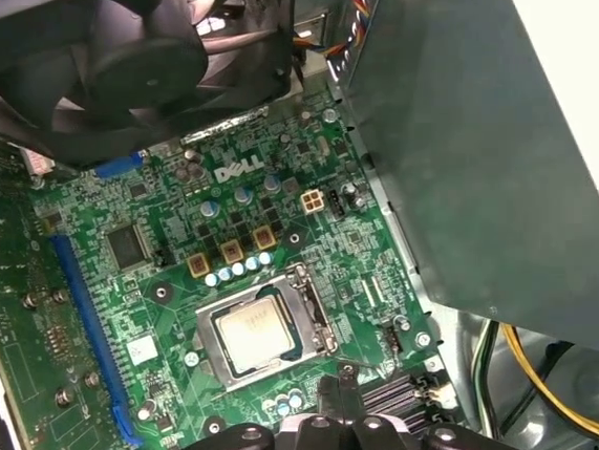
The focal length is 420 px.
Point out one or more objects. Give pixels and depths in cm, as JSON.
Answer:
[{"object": "grey power-supply box", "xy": [482, 129], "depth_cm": 12.0}, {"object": "cpu", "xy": [256, 329], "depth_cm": 21.2}, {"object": "black fan", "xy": [115, 45], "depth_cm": 11.4}]

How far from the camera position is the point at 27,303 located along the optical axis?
6.67 inches

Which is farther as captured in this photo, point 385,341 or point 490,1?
point 385,341

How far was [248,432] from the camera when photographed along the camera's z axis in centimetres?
10.2

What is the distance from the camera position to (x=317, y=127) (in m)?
0.23

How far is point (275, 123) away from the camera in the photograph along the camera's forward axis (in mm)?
230

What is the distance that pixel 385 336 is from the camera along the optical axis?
0.22 meters

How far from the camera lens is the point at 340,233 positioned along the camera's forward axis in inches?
8.86

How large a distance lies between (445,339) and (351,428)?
140mm

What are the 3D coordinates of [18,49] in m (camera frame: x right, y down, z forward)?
(-0.069, -0.043, 0.104)

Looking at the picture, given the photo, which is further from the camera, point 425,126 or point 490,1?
point 425,126

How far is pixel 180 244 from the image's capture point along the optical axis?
0.22 meters

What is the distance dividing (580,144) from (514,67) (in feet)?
0.08

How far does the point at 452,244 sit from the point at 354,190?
0.205 feet

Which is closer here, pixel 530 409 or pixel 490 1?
pixel 490 1

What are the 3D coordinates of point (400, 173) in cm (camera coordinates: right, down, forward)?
(4.9, -2.5, 20.1)

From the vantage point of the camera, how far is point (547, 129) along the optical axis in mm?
94

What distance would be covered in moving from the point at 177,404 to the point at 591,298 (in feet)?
0.63
